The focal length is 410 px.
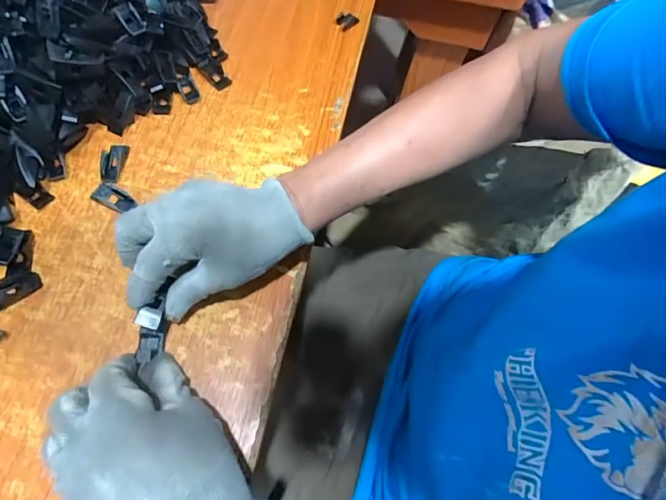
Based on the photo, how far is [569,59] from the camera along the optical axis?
27.9cm

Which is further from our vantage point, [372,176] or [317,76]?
[317,76]

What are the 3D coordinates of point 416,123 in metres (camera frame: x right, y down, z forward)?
(0.062, -0.097, 0.313)

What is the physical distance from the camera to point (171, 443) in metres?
0.23

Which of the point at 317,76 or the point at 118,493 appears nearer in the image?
the point at 118,493

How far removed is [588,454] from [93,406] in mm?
266

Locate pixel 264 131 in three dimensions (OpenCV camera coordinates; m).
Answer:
(-0.070, -0.120, 0.402)

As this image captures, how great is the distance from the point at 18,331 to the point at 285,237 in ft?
0.73

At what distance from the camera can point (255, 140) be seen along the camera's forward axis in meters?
0.40

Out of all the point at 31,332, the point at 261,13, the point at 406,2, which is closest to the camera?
the point at 31,332

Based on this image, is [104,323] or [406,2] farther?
[406,2]

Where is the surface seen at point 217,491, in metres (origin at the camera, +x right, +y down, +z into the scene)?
(-0.064, 0.131, 0.228)

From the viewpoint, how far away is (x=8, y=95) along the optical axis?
336 millimetres

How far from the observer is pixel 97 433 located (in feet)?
0.73

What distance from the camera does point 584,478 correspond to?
21.9 cm

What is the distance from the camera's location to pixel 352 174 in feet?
0.99

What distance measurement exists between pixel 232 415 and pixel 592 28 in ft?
1.17

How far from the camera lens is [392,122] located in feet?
1.05

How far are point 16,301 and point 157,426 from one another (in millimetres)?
181

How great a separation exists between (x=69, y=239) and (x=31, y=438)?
0.504ft

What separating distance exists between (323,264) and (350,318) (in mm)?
75

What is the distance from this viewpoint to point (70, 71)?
13.26 inches

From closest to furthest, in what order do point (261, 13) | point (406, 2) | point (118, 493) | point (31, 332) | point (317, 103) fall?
point (118, 493)
point (31, 332)
point (317, 103)
point (261, 13)
point (406, 2)
